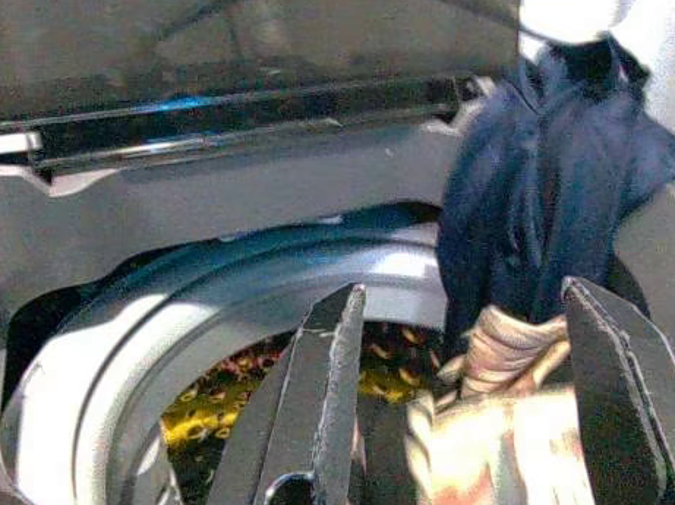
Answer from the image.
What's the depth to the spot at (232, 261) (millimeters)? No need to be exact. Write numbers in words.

Five hundred eighteen millimetres

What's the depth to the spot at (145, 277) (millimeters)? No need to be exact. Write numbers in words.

Four hundred eighty-three millimetres

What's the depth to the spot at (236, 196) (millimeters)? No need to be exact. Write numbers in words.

Four hundred forty-one millimetres

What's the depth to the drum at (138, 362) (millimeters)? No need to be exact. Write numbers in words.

Four hundred fifty-seven millimetres

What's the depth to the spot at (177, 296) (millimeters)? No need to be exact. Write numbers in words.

Four hundred ninety-six millimetres

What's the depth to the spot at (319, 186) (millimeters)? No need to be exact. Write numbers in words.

Four hundred sixty-three millimetres

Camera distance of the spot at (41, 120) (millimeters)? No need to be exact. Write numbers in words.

Three hundred seventy-seven millimetres

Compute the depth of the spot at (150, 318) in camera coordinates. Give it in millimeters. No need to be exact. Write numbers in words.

Four hundred seventy-four millimetres

